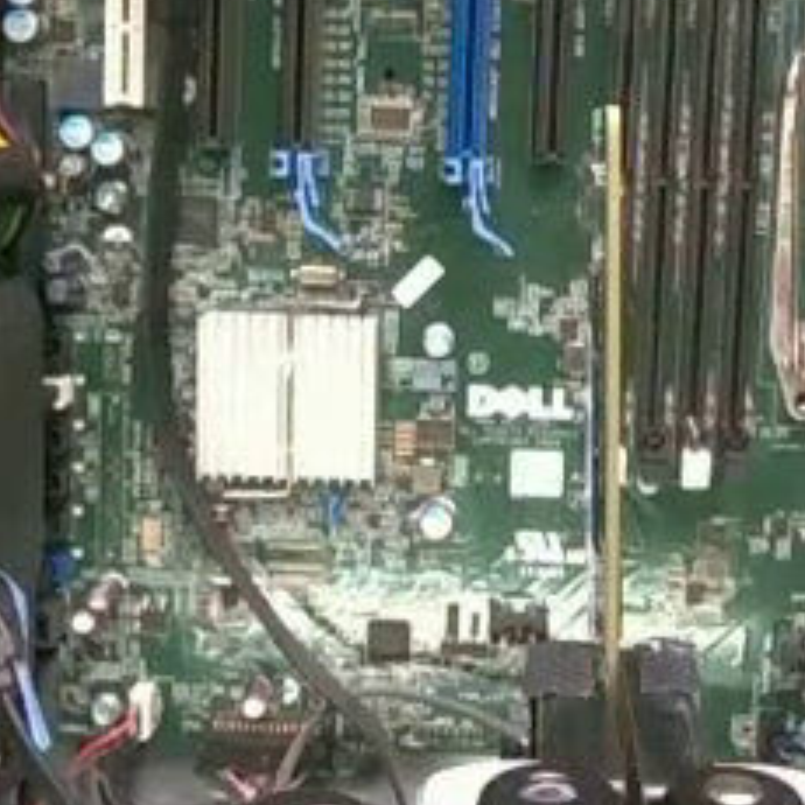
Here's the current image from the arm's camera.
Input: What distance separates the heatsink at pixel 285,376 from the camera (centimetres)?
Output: Somewhere near 34.1 cm.
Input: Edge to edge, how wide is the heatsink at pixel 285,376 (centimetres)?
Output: Around 4.4 cm across.
